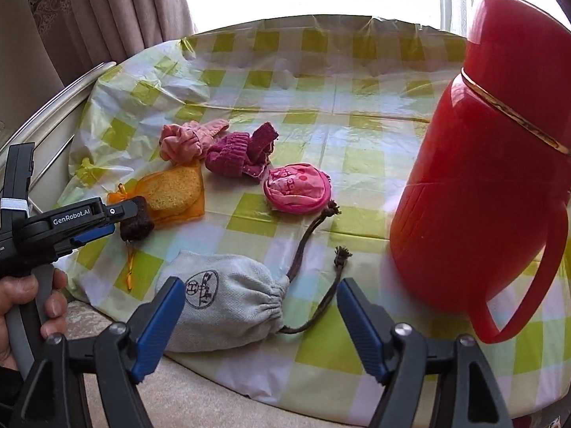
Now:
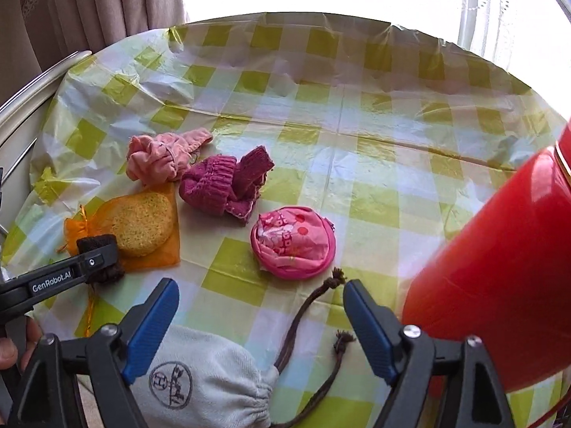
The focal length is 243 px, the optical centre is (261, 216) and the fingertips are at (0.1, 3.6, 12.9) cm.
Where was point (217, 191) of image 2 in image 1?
[235, 156]
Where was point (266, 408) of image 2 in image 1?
[279, 306]
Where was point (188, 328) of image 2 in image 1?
[216, 254]
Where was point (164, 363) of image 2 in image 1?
[196, 274]
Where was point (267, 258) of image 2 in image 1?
[276, 198]
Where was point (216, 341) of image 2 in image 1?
[238, 257]
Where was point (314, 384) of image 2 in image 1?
[320, 294]
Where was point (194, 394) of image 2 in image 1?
[220, 289]
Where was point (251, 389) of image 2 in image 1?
[266, 288]
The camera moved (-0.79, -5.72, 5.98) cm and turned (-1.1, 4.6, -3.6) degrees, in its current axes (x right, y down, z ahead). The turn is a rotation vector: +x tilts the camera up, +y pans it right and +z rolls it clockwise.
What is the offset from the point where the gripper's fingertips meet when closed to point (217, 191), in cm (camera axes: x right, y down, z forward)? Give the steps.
Same point in image 1: (235, 156)
Lens distortion: small
Without the rotation = (235, 156) rotated by (1.1, -4.6, 3.6) degrees = (219, 148)
Shift in y = 148 - 191 = -43 px
Pixels from centre = 148 - 216 = -68 px
Depth = (focal length * move down - pixels from centre * move ahead) / shift = (243 * (-5.72) - (-68) * 5.98) / (-43) = (-1389.96 - (-406.64)) / (-43) = -983.32 / (-43) = 22.9 cm
Right of the camera = (x - centre x) * depth / focal length = (217 - 261) * 22.9 / 243 = -4.1 cm
Down from the camera = (y - centre y) * depth / focal length = (191 - 216) * 22.9 / 243 = -2.4 cm
Offset = (right, down, depth) - fingertips = (-4.1, -2.4, 22.9) - (0.1, 3.6, 12.9) = (-4.2, -6.0, 10.0) cm
Would the fingertips close on that exact spot? no
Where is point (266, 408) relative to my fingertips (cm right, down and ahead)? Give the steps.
Same point in image 1: (279, 306)
Lens distortion: too large to triangulate
Depth by eye: about 11.9 cm
Right of the camera: about 0.3 cm
Down from the camera: about 12.3 cm
Offset = (right, down, depth) - fingertips = (0.3, 12.3, 11.9) - (0.1, 3.6, 12.9) = (0.2, 8.7, -1.0) cm
Would the fingertips close on that exact spot? no
